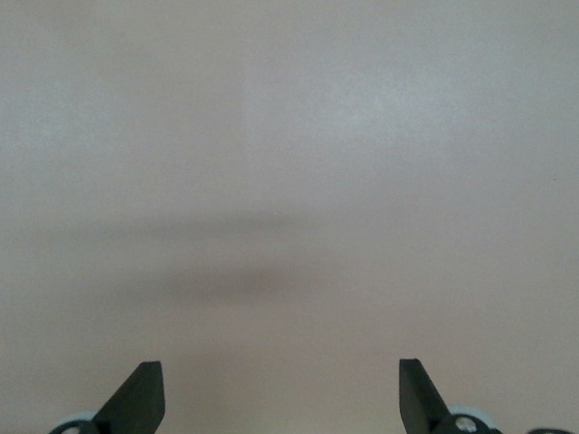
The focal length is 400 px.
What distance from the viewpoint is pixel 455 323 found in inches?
25.49

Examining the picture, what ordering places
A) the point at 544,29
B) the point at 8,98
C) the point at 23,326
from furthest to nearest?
the point at 23,326, the point at 8,98, the point at 544,29

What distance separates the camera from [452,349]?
655 millimetres

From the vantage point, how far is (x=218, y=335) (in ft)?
2.233

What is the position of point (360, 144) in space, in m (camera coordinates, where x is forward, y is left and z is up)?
(0.613, -0.110, 0.112)

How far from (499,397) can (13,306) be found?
0.844 m

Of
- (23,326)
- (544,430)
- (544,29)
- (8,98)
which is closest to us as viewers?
(544,430)

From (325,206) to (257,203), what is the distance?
108 millimetres

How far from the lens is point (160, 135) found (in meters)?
0.634

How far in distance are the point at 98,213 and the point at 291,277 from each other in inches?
12.93

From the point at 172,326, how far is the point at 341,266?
0.303 m

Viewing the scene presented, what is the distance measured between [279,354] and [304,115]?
39.6 centimetres

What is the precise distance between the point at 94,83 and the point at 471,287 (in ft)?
2.218

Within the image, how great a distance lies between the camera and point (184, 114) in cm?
62.6

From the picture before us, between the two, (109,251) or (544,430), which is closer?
(544,430)

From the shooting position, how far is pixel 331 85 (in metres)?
0.603

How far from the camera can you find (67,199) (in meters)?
0.660

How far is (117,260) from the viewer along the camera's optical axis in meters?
0.672

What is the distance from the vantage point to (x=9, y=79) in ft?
2.083

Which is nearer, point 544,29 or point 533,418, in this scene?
point 544,29

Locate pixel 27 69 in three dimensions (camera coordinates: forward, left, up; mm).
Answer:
(631, 402, 226)

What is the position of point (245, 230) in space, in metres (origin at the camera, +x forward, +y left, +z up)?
(0.648, 0.069, -0.022)
